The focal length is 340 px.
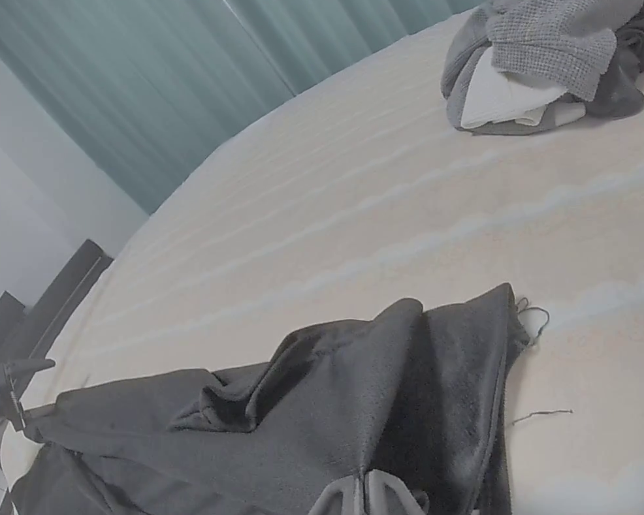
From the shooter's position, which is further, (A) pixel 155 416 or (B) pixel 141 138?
(B) pixel 141 138

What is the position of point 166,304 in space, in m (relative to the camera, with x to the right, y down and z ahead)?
(-0.212, 0.059, 0.438)

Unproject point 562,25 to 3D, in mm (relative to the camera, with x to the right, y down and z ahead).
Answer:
(148, -156, 166)

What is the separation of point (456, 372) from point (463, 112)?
0.771ft

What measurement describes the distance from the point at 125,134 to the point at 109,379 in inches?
82.92

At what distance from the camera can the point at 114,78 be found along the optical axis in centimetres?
172.3

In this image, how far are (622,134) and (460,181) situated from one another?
12.1 cm

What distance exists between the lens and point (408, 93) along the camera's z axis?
1.565ft

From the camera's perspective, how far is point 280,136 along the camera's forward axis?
0.82 metres

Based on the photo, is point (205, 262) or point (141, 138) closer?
point (205, 262)

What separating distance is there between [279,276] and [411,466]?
0.694ft

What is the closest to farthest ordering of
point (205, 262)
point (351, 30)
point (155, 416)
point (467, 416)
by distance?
point (467, 416) → point (155, 416) → point (205, 262) → point (351, 30)

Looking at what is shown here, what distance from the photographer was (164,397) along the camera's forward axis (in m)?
0.23

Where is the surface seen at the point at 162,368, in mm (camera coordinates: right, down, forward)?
(-162, 106, 312)

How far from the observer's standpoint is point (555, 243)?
0.15m

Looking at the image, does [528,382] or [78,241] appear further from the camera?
[78,241]

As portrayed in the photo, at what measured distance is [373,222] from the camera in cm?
26.4

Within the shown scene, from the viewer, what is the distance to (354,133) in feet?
1.55

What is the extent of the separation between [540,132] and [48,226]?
8.714 feet

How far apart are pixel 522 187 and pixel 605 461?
0.546 ft

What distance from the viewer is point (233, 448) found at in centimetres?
15.2

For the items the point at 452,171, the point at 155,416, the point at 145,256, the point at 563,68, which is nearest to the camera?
the point at 563,68

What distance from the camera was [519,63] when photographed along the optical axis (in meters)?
0.20
